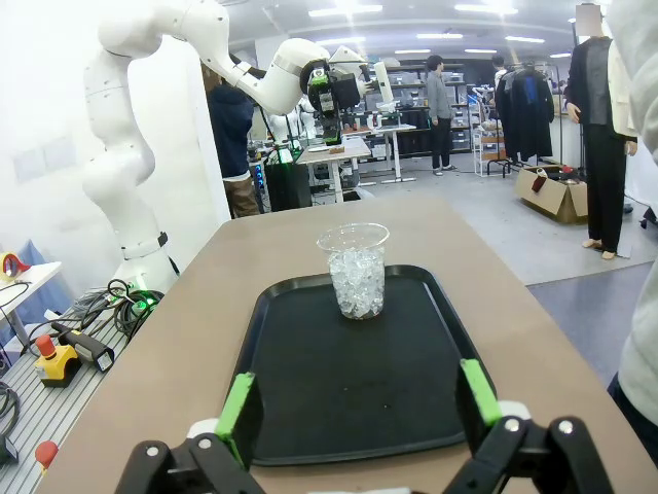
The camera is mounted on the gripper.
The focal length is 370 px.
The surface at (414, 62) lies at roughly 5.34 meters from the camera.
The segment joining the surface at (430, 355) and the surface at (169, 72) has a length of 1.87 meters.
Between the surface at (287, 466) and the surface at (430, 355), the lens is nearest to the surface at (287, 466).
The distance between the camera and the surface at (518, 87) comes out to 3.54 meters.
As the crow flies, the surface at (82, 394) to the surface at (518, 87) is 4.57 meters.
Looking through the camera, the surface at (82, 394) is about 0.58 meters away.
